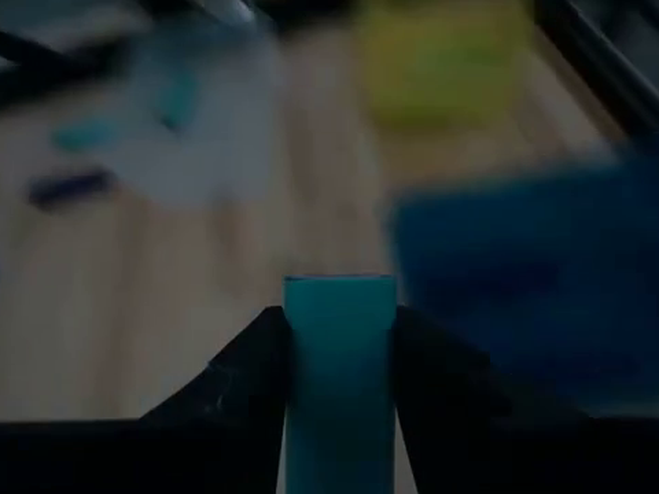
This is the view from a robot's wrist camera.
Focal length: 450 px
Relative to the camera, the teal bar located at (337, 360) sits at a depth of 9.5 centimetres.
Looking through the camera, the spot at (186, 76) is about 46.7 centimetres away.
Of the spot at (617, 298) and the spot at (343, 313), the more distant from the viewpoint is the spot at (617, 298).
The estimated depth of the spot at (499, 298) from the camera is 28.3 centimetres.
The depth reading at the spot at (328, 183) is 36.6 centimetres.
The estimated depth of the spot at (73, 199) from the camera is 40.6 centimetres.
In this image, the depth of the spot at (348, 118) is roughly 40.6 centimetres.
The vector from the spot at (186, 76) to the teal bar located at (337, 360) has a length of 45.4 centimetres.
